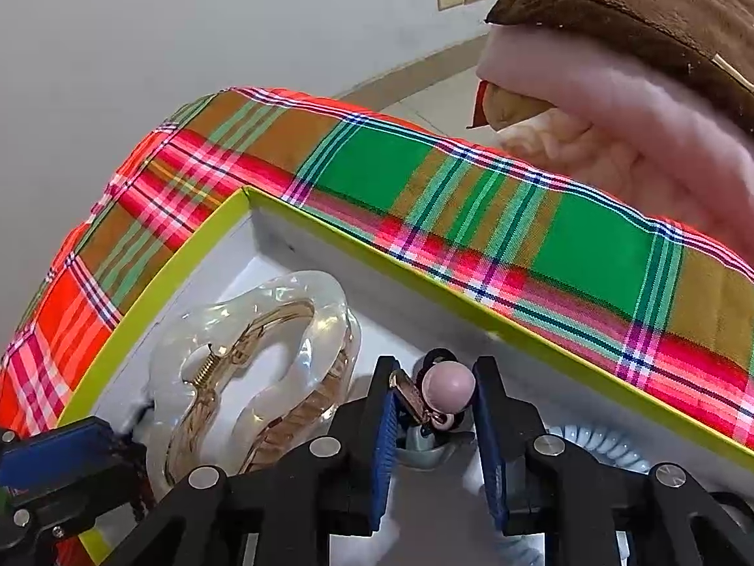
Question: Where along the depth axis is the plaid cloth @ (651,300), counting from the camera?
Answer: 14 cm

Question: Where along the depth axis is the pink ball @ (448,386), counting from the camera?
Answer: 11 cm

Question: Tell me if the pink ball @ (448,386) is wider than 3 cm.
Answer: nope

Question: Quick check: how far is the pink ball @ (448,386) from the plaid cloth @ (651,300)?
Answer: 9 cm

